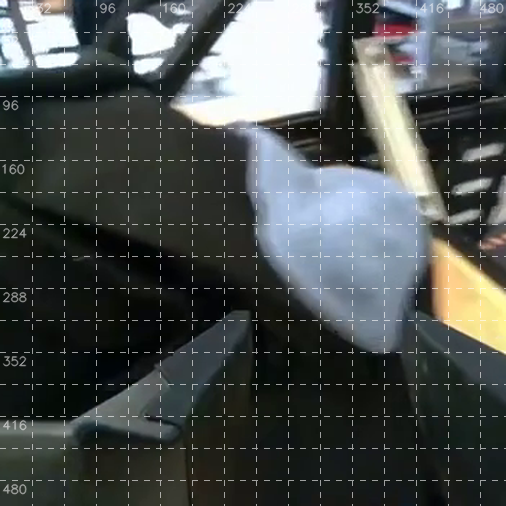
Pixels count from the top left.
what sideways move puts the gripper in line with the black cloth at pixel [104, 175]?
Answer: Roughly 61 mm left for the black cloth at pixel [104, 175].
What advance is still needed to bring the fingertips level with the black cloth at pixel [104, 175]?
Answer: Estimated 36 mm.
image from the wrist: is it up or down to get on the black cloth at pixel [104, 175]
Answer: Go up to aim at the black cloth at pixel [104, 175].
